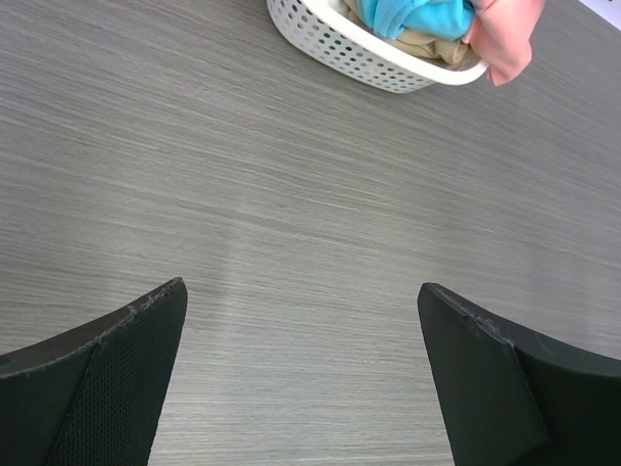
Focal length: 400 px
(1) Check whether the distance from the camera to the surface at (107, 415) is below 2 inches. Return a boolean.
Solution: false
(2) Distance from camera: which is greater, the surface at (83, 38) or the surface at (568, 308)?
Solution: the surface at (568, 308)
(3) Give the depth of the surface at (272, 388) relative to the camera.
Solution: 13 inches
